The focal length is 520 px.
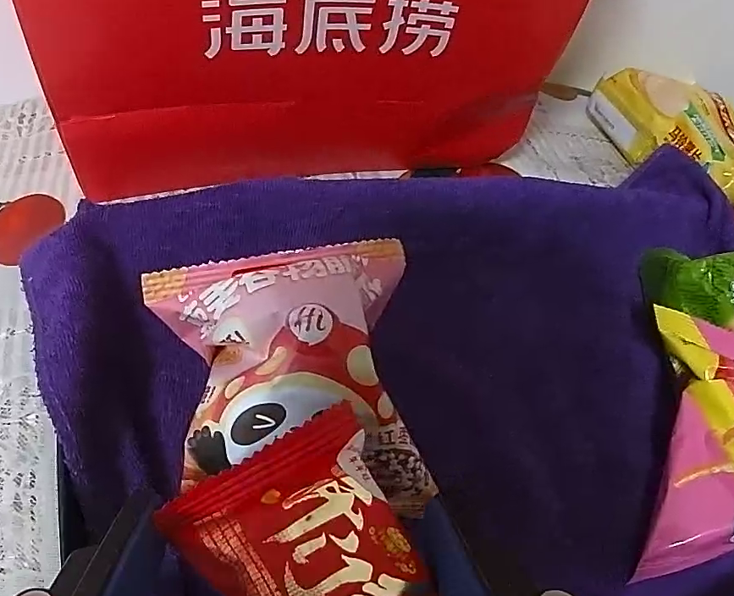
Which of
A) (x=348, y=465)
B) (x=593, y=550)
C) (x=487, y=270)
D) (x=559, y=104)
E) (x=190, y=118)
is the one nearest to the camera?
(x=348, y=465)

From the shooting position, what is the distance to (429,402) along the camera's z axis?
0.608 ft

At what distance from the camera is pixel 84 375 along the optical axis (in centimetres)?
13.8

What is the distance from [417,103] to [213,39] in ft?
0.31

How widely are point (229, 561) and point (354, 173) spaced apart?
0.656ft

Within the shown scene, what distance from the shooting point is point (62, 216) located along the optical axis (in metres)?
0.22

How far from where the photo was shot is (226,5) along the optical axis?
158 mm

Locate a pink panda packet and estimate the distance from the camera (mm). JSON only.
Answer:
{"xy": [294, 356], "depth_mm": 128}

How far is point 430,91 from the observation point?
216 mm

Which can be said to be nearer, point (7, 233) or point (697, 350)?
point (697, 350)

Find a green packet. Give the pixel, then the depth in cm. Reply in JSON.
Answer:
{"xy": [696, 284], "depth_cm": 19.9}

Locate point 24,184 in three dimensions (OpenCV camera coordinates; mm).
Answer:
(-175, -66, 225)

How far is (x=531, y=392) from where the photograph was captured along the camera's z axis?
19.6 centimetres

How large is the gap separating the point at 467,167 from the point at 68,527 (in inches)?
9.89

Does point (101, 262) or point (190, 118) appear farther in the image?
point (190, 118)

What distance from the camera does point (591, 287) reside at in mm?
231

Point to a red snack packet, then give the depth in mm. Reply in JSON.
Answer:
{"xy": [319, 576], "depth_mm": 97}

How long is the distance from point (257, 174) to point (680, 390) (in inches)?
8.22

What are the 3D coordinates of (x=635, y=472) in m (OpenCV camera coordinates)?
(0.112, 0.066, 0.184)

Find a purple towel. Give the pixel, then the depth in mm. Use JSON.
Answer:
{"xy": [514, 322], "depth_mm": 213}

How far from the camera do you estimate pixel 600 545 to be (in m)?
0.17
